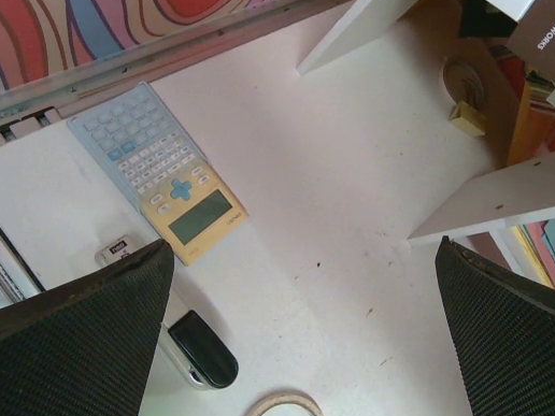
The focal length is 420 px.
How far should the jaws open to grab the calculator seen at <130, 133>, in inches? Roughly 3.2 in.
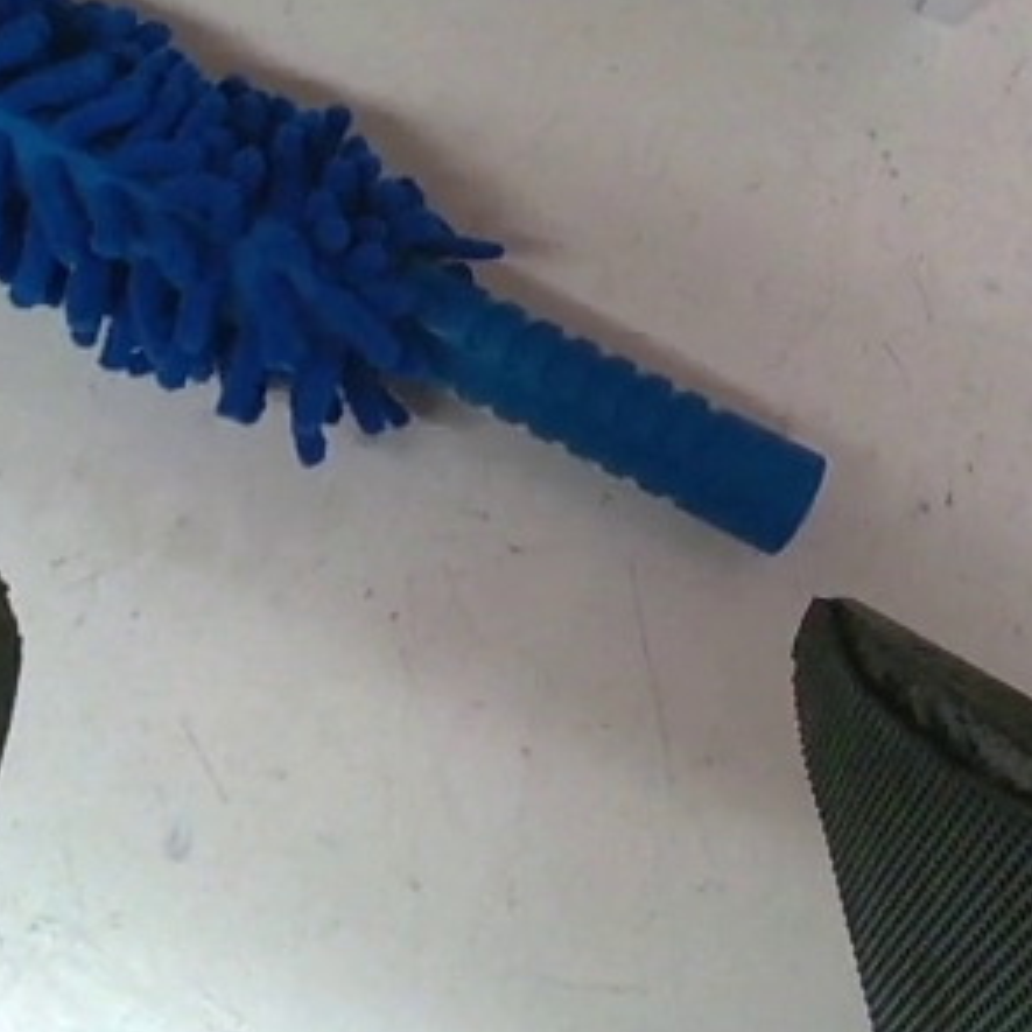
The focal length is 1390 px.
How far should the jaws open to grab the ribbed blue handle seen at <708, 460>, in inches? Roughly 0.8 in.
